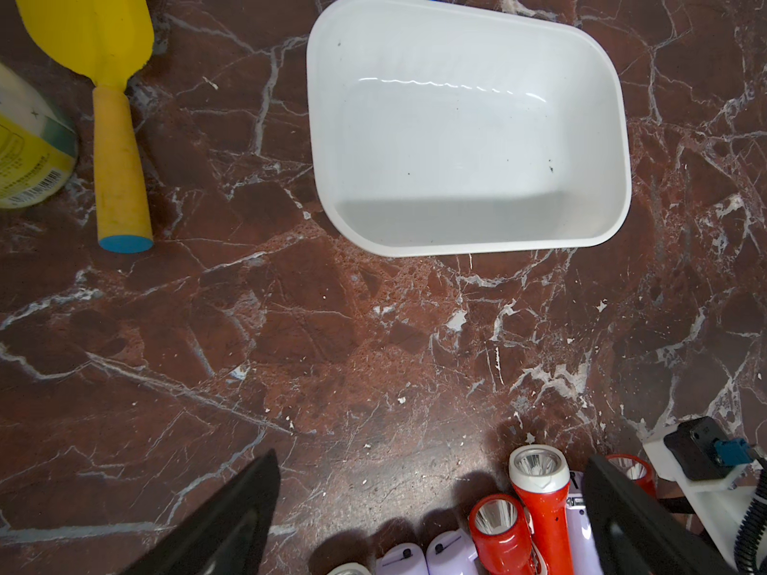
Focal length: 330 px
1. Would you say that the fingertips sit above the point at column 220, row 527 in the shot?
yes
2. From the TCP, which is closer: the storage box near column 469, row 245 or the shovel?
storage box
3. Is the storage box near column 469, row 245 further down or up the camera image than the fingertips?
up
